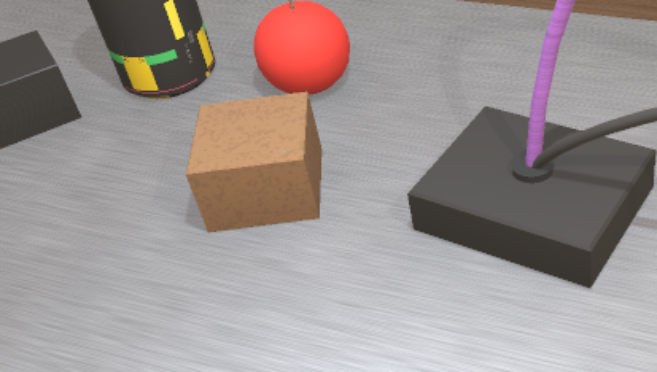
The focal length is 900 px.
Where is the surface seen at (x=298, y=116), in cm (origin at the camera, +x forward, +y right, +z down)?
(60.3, -1.9, -4.5)

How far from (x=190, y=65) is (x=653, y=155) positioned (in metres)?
0.368

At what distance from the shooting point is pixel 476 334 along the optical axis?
498mm

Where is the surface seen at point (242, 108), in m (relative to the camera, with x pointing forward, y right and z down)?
(0.622, -0.056, -0.051)

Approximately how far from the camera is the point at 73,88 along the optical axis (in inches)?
30.78

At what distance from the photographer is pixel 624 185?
0.519 meters

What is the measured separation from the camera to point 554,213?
0.512 m

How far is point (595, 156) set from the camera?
544 mm

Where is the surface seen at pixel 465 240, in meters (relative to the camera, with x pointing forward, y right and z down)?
(0.547, 0.083, 0.033)

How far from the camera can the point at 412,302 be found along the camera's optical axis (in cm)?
52.6

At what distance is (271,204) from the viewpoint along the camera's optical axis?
592mm

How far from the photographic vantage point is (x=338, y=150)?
0.653 metres

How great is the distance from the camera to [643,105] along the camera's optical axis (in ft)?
2.063
